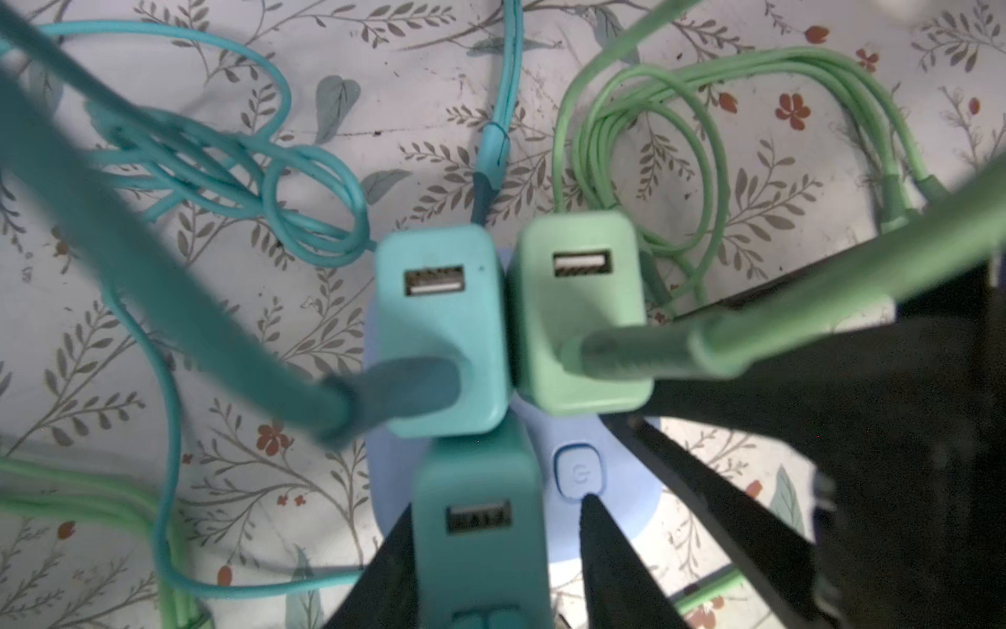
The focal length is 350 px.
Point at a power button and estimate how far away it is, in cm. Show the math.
Position in the image: (577, 478)
Edges: (554, 476), (603, 465)
Span in the image = sqrt((603 - 554)^2 + (476 - 465)^2) = 50 px
Real span ≈ 1.6 cm
Distance from the camera = focal length * real span / span in the image = 350 * 1.6 / 50 = 11.2 cm
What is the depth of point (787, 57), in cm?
16.4
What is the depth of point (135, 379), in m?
0.140
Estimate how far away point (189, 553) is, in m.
0.135
